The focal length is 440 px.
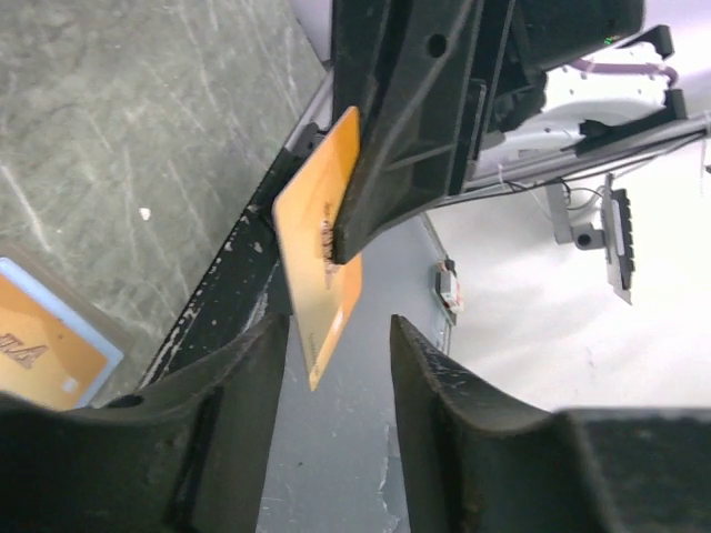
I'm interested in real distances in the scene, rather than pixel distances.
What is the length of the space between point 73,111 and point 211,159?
5.05 inches

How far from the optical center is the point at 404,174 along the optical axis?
0.18 m

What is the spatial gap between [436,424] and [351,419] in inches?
19.30

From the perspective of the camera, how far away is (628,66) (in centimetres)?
37.4

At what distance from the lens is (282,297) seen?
47.0 cm

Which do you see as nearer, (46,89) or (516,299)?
(46,89)

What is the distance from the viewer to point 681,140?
2.138 feet

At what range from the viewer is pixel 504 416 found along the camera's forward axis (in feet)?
0.23

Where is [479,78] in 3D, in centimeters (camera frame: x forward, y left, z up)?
(18.5, -5.4, 8.2)

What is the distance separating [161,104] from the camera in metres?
0.38

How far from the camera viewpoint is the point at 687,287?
114.5cm

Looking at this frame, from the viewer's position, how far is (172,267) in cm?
36.1

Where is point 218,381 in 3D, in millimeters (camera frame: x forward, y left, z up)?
(85, 27, -22)

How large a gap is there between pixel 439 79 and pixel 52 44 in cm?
29.8

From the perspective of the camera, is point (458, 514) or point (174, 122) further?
point (174, 122)

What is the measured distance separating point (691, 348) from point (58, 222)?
66.68 inches

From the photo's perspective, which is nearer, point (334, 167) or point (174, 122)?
point (334, 167)

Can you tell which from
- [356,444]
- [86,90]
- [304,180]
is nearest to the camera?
[304,180]

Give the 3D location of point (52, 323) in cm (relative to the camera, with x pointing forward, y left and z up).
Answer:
(26.4, 18.5, -3.3)

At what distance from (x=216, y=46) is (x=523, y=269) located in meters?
0.99

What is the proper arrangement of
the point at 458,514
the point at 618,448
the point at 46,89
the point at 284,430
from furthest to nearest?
the point at 284,430
the point at 46,89
the point at 458,514
the point at 618,448

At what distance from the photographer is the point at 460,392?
84 mm

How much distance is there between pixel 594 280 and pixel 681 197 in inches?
13.39
